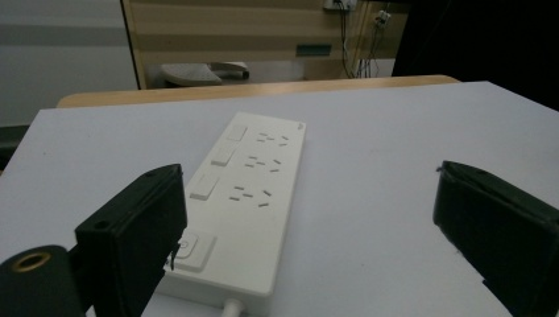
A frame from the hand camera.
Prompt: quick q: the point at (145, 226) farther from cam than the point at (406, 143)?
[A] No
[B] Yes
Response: A

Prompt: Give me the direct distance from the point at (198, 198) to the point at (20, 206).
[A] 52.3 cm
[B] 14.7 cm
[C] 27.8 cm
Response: B

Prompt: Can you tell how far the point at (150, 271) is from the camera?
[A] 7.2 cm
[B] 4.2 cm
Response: A

